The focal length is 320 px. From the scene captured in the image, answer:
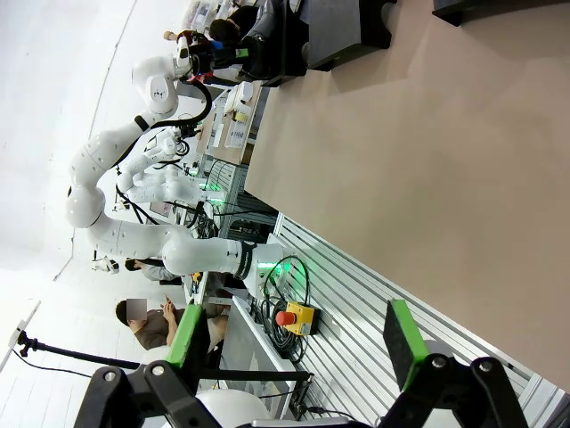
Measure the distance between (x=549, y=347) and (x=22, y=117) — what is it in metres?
5.888

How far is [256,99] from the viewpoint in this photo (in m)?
1.923

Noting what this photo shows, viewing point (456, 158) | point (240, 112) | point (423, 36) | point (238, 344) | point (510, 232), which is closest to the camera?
point (510, 232)

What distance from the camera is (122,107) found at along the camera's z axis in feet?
14.278

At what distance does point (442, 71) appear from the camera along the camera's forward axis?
390 mm

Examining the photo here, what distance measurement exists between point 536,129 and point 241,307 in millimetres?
1086

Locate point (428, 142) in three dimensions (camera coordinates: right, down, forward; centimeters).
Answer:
(19.7, -10.8, 40.5)

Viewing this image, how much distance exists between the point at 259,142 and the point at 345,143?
22.64 inches

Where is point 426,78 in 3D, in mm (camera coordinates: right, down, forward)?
(212, -214, 420)

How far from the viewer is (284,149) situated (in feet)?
2.922

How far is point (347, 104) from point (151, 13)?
17.947ft

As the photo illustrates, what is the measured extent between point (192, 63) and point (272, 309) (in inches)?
31.07

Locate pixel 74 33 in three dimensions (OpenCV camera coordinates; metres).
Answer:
(-3.458, -3.061, 3.816)

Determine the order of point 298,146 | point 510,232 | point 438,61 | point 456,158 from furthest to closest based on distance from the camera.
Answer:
point 298,146
point 438,61
point 456,158
point 510,232

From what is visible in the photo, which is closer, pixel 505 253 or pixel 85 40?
pixel 505 253

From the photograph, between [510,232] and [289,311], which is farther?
[289,311]

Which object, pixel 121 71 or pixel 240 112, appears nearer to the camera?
pixel 240 112

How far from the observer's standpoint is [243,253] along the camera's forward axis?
103.2 cm

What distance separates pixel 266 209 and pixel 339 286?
1667 millimetres

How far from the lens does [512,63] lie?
0.915 feet

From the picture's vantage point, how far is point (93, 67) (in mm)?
4066

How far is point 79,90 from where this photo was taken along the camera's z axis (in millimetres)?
4030

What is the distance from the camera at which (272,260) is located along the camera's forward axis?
1.044m
